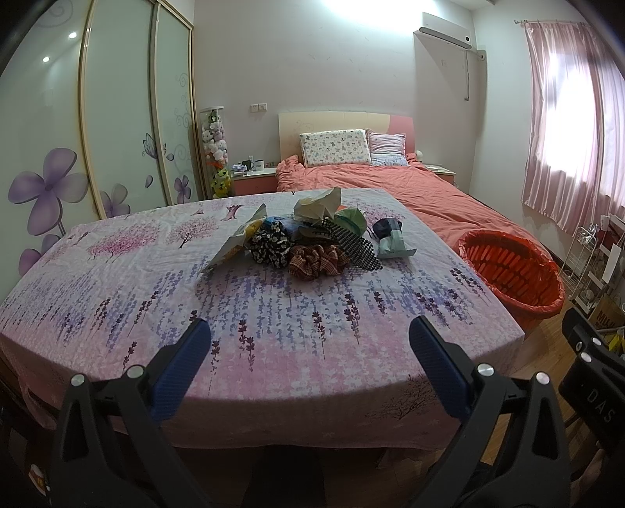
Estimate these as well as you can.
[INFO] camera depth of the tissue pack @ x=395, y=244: 0.36 meters
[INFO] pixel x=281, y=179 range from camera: 1.81 meters
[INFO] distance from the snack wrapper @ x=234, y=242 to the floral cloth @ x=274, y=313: 0.11 meters
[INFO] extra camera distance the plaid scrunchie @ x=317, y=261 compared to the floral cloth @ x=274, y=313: 0.05 meters
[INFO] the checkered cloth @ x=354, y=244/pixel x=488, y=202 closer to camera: The checkered cloth @ x=354, y=244
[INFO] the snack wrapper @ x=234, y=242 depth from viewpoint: 0.32 meters
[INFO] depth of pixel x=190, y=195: 2.06 meters
